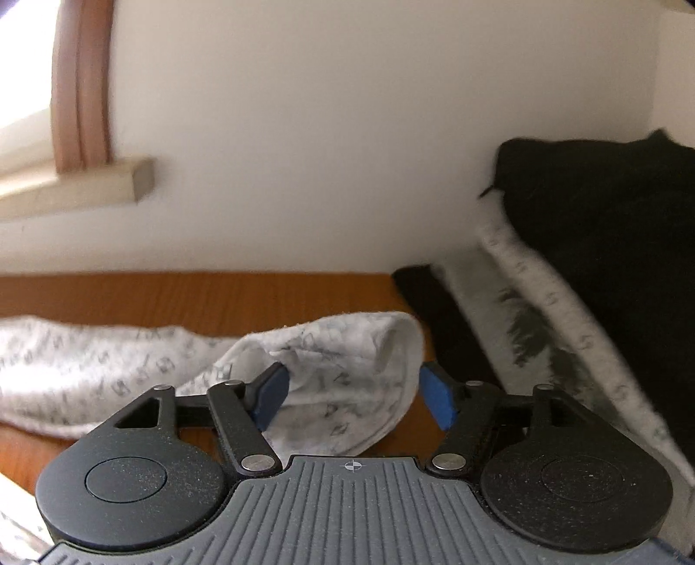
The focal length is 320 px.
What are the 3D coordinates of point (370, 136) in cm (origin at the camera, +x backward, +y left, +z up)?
(-22.6, -1.1, 11.7)

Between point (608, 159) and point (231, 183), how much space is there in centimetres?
28.8

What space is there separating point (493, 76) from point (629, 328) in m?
0.21

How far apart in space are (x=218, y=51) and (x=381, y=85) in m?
0.12

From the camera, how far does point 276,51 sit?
0.18 metres

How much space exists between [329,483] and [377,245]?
9.51 inches

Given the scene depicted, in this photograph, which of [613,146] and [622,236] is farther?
[613,146]

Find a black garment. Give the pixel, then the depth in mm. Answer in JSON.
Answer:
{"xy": [600, 217], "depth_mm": 158}

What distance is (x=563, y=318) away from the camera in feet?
0.64

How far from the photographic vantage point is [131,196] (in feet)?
0.62

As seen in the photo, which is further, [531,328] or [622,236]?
[531,328]

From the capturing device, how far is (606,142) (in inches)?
7.49

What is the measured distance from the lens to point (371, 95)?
20.7 centimetres

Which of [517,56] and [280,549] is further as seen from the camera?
[517,56]

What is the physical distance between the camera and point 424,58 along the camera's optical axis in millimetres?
193

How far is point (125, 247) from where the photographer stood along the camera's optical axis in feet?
0.79

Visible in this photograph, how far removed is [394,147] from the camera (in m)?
0.23

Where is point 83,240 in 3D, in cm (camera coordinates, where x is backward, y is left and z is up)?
(-22.4, 25.6, 4.9)
